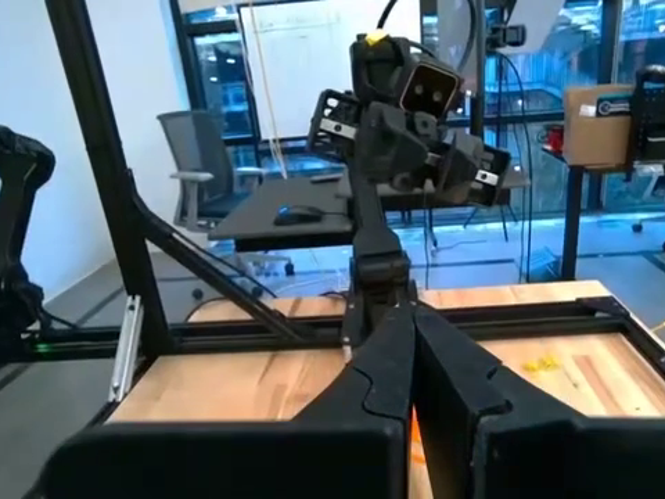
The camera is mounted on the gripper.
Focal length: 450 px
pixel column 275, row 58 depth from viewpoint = 119 inches
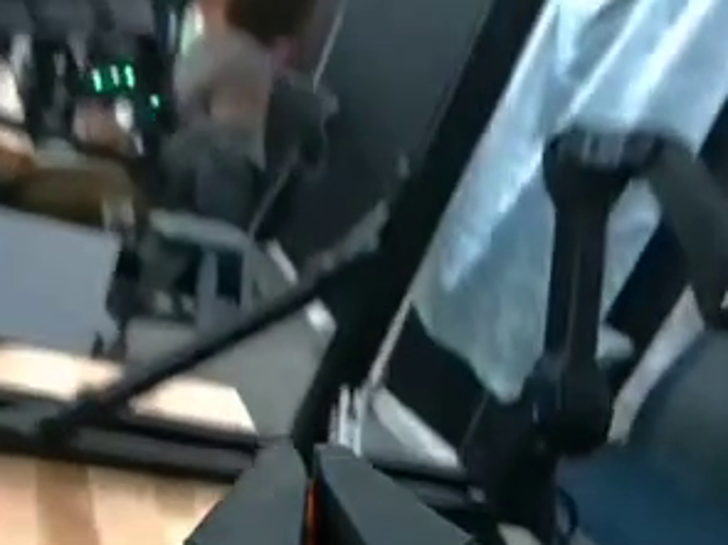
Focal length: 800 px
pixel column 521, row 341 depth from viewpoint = 106 inches
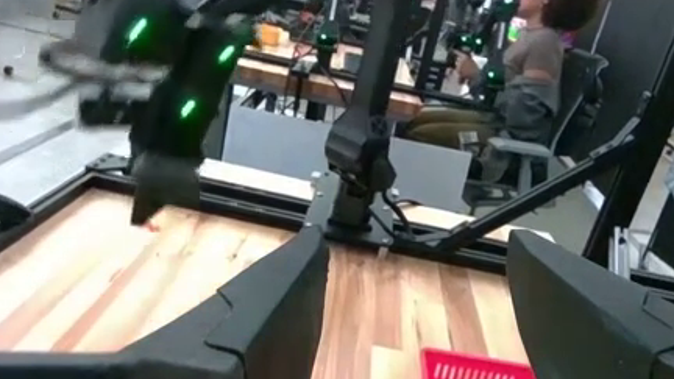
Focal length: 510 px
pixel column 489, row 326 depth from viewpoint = 24 inches
